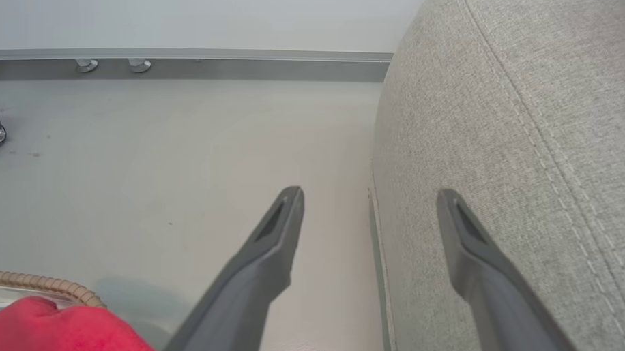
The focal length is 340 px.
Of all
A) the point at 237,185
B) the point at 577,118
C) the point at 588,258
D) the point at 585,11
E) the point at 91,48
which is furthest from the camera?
the point at 91,48

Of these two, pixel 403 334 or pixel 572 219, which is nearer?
pixel 572 219

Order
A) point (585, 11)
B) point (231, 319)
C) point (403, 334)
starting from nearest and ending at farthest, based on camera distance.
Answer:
point (231, 319), point (585, 11), point (403, 334)

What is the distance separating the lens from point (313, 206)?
1.628ft

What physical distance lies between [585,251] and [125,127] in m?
0.652

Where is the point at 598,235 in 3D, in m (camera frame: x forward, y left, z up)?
(0.107, -0.103, -0.022)

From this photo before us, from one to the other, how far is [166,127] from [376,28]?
0.393 meters

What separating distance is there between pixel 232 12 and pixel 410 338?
52.8 cm

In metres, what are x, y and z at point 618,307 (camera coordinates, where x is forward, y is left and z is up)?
(0.096, -0.100, -0.044)

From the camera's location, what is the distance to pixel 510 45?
0.170 metres

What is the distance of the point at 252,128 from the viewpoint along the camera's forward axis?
59.1cm

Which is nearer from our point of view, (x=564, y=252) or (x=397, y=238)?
(x=564, y=252)

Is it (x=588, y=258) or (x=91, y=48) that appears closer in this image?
(x=588, y=258)

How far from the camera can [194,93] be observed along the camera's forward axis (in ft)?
2.125

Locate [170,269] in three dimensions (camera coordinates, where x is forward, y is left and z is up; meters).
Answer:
(0.453, 0.179, -0.120)

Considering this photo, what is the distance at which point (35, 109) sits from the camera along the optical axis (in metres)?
0.637

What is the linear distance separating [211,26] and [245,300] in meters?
0.580

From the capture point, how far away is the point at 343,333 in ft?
1.293

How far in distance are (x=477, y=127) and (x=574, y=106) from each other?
4.4 cm

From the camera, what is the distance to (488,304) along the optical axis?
6.6cm

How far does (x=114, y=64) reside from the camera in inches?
27.81

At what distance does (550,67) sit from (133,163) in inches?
22.31

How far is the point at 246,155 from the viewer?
21.94 inches
